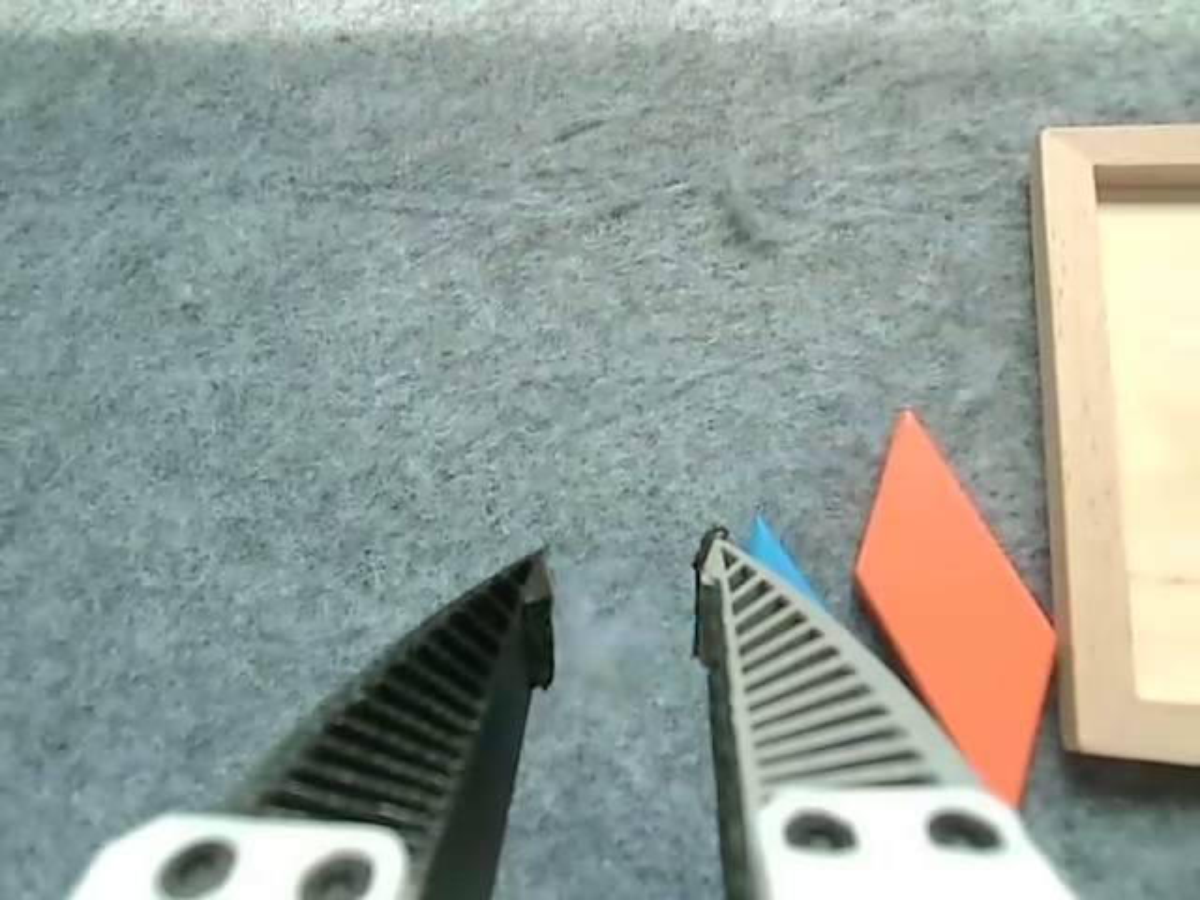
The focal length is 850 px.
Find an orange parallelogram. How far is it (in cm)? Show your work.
Location: (955, 602)
Opposite edges: (890, 655), (1017, 571)
Apparent size = √((1017 − 890)² + (655 − 571)²) = 152 px
True size ≈ 2.6 cm
Distance = focal length × true size / apparent size = 850 × 2.6 / 152 = 14.5 cm
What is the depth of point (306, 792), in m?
0.08
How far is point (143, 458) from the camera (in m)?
0.20
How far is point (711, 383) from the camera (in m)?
0.18
